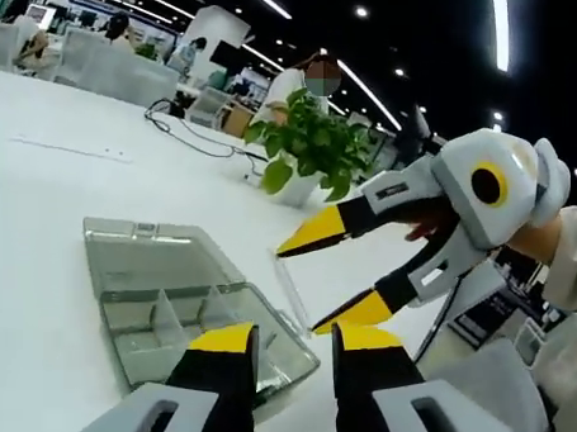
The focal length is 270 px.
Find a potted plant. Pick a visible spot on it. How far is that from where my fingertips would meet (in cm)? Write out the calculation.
Where the fingertips would meet: at (300, 331), depth ≈ 11.6 cm
Potted plant: at (316, 147), depth ≈ 67.4 cm
Ahead = object depth − fingertip depth = 67.4 − 11.6 = 55.8 cm
Right of the fingertips ≈ 5.7 cm
Down from the fingertips ≈ -21.1 cm
Straight-line distance = √(ahead² + right² + down²) = √(55.8² + 5.7² + (-21.1)²) = 59.9 cm
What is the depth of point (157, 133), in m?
0.714
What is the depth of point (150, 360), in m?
0.163
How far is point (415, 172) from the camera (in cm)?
18.1
